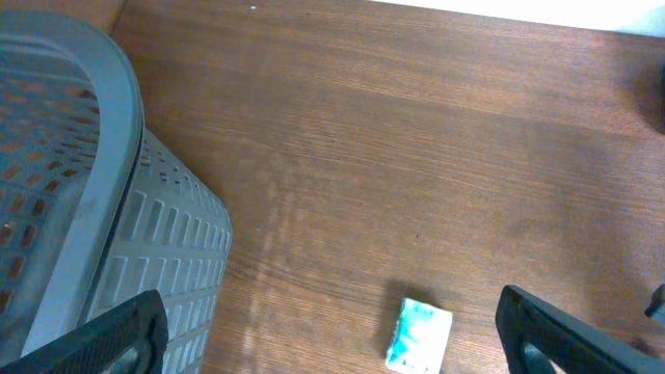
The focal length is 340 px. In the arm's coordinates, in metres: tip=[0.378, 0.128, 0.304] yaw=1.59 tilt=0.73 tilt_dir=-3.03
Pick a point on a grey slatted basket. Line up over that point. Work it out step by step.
Grey slatted basket: at (116, 230)
Where the gripper would land: (355, 288)
Offset right in the picture ≈ -0.103 m
Offset up in the picture ≈ 0.029 m
Picture right, in the arm's axes = (cos(yaw), sin(yaw)) = (cos(1.59), sin(1.59)) = (-0.019, 1.000)
Picture up, in the arm's axes = (-sin(yaw), cos(yaw)) = (-1.000, -0.019)
Move = offset right × picture right + offset up × picture up = -0.103 × (-0.019, 1.000) + 0.029 × (-1.000, -0.019) = (-0.027, -0.104) m
New position = tip + move = (0.378, 0.128) + (-0.027, -0.104) = (0.351, 0.024) m
Length of the move = √((-0.027)² + (-0.104)²) = 0.107 m
Lined up before moving (within 0.02 m)? 0.107 ≥ 0.02, so no
